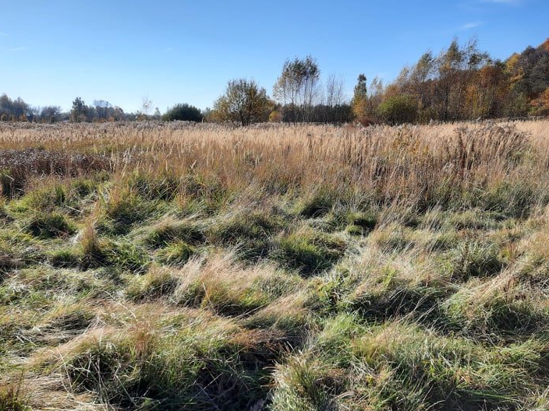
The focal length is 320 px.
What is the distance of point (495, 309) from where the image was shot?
7.61 feet

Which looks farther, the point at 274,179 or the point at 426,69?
the point at 426,69

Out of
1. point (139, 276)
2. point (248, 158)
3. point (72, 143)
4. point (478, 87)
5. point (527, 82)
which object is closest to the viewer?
point (139, 276)

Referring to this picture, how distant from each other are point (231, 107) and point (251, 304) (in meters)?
23.7

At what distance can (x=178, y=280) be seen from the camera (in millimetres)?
2539

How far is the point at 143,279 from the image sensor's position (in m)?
2.58

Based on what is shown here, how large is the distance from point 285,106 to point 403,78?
45.7 ft

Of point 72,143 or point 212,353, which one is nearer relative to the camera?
point 212,353

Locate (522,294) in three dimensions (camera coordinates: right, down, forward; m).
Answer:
(1.93, 0.70, 2.51)

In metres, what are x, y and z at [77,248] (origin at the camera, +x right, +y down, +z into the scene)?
(-1.88, 0.41, 3.02)

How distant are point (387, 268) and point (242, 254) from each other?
133cm

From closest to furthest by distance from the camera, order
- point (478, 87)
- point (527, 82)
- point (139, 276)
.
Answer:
point (139, 276) < point (478, 87) < point (527, 82)

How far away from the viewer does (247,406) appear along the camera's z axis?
168cm

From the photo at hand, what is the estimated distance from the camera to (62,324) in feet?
6.73

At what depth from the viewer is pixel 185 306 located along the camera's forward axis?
229 centimetres

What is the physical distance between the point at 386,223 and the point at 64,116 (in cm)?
5299

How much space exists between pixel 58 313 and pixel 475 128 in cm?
781

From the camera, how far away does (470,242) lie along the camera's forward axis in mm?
3151

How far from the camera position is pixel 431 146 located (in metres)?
5.85

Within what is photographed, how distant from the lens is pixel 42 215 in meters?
3.62

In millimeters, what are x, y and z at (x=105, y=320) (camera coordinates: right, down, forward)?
(-1107, 753, 2078)

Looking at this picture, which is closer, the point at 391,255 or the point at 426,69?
the point at 391,255

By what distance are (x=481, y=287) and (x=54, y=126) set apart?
2188cm
